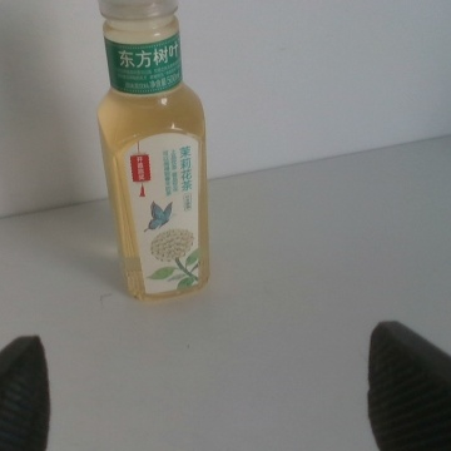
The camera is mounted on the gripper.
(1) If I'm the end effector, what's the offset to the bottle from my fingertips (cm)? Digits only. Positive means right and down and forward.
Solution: -2.8, -2.1, 21.6
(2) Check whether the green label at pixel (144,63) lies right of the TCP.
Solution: no
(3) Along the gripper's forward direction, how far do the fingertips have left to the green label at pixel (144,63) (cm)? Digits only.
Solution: 21.2
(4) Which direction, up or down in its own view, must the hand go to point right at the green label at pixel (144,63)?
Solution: up
